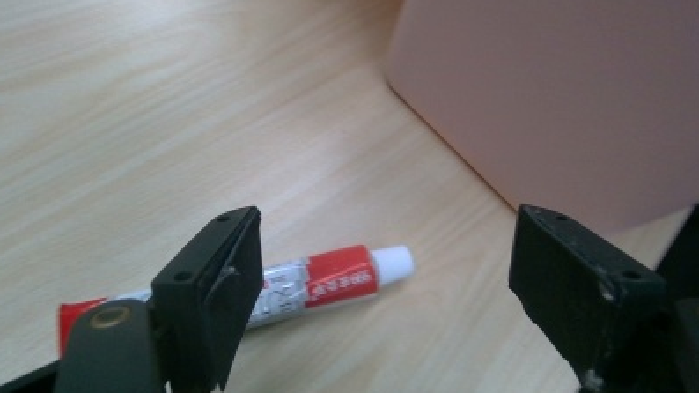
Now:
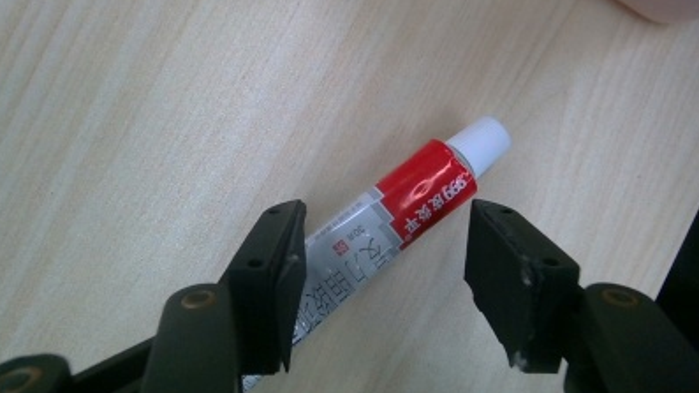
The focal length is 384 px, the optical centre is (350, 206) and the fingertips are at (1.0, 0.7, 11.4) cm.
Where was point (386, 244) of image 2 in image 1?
[296, 296]
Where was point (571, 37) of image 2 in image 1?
[488, 229]
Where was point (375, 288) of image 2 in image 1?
[277, 342]
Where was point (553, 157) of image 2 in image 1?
[457, 303]
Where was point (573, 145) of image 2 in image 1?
[475, 300]
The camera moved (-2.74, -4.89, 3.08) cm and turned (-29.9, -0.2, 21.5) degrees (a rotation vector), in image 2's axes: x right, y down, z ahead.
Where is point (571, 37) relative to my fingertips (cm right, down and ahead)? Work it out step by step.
Match in image 1: (488, 229)
Lens distortion: small
With the camera's turn undone = (488, 229) rotated by (29.9, 0.2, -21.5) degrees = (468, -45)
Disparity in x = 468 - 571 = -103 px
Pixels from centre = 468 - 350 = 118 px
Depth = (focal length * move right - pixels from centre * move ahead) / disparity = (384 * (-2.74) - 118 * 3.08) / (-103) = (-1052.16 - 363.44) / (-103) = -1415.6 / (-103) = 13.7 cm
Right of the camera = (x - centre x) * depth / focal length = (571 - 350) * 13.7 / 384 = 7.9 cm
Down from the camera = (y - centre y) * depth / focal length = (37 - 206) * 13.7 / 384 = -6.0 cm
Offset = (right, down, depth) - fingertips = (7.9, -6.0, 13.7) - (1.0, 0.7, 11.4) = (6.9, -6.7, 2.3) cm
Would closing now pinch that exact spot? no
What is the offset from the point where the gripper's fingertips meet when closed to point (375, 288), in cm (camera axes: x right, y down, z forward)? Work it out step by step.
Match in image 1: (277, 342)
Lens distortion: small
With the camera's turn undone = (277, 342) rotated by (29.9, 0.2, -21.5) degrees = (298, 156)
Disparity in y = 156 - 288 = -132 px
Pixels from centre = 156 - 206 = -50 px
Depth = (focal length * move down - pixels from centre * move ahead) / disparity = (384 * (-4.89) - (-50) * 3.08) / (-132) = (-1877.76 - (-154)) / (-132) = -1723.76 / (-132) = 13.1 cm
Right of the camera = (x - centre x) * depth / focal length = (375 - 350) * 13.1 / 384 = 0.9 cm
Down from the camera = (y - centre y) * depth / focal length = (288 - 206) * 13.1 / 384 = 2.8 cm
Offset = (right, down, depth) - fingertips = (0.9, 2.8, 13.1) - (1.0, 0.7, 11.4) = (-0.1, 2.1, 1.7) cm
Would closing now pinch that exact spot? no
